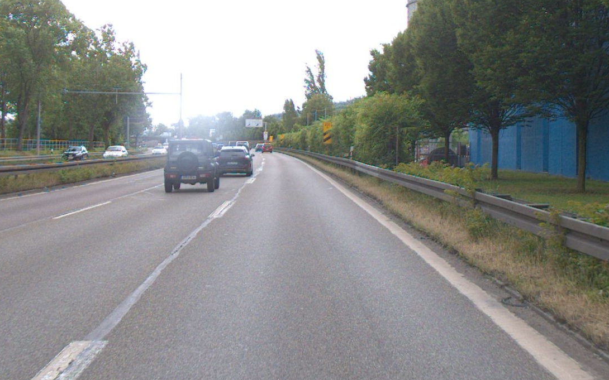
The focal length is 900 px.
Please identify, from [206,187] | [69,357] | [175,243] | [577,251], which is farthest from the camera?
[206,187]

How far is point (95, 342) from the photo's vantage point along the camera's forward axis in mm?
7111

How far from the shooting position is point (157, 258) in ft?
39.9

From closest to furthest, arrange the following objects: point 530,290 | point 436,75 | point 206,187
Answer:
1. point 530,290
2. point 206,187
3. point 436,75

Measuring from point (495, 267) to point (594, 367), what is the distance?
158 inches

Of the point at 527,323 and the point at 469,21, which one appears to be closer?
the point at 527,323

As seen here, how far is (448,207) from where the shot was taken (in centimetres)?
1592

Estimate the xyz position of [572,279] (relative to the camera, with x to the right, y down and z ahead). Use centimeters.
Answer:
(266, 84, 897)

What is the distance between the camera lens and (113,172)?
1801 inches

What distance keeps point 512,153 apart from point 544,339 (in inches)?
2260

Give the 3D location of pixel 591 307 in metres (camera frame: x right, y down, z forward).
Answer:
(2.44, 0.95, 7.71)

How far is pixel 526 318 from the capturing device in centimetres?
799

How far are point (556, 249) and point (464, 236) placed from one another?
329cm

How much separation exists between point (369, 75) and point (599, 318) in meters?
64.5

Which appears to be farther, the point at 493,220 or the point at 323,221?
the point at 323,221

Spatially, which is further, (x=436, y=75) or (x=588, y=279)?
(x=436, y=75)

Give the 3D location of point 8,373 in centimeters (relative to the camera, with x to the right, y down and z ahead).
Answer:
(-198, 117, 613)

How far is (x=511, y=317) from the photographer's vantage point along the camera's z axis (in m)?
8.01

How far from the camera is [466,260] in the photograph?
1159cm

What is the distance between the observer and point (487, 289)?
958cm

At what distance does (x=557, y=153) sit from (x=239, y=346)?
48.0m

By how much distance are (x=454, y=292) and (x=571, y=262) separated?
1241 millimetres

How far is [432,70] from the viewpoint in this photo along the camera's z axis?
43966mm
